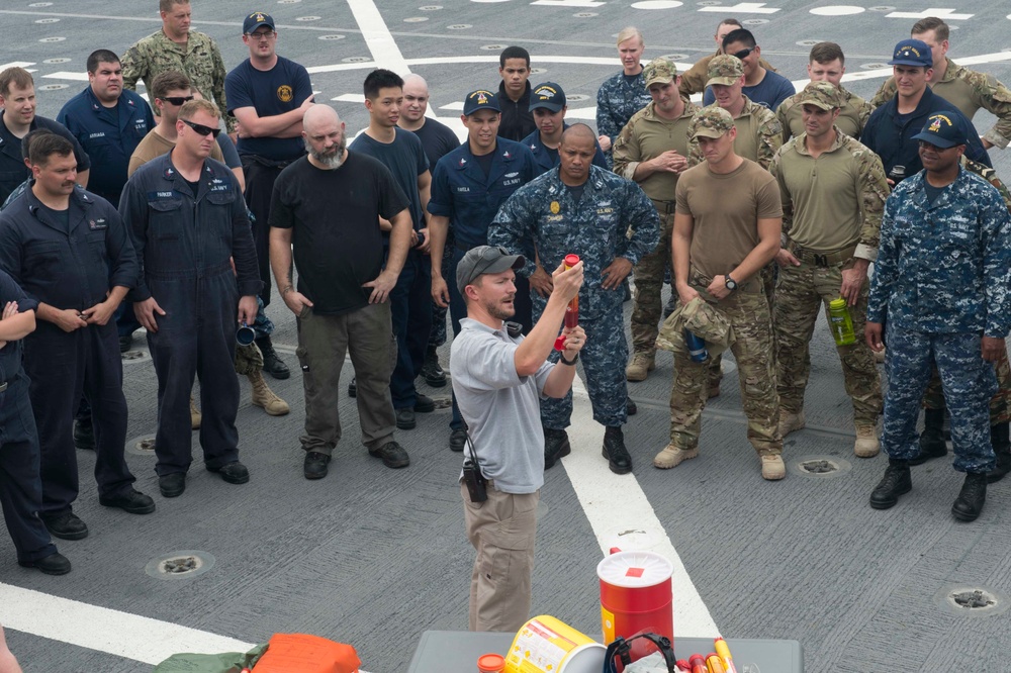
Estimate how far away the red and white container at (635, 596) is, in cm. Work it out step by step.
Edges: (612, 548), (612, 641)
True span ≈ 26.7 cm
Span in pixels = 641 − 548 = 93 px
Focal length ≈ 1280 px
Depth = focal length × true span ÷ span in pixels = 1280 × 26.7 ÷ 93 = 367.5 cm
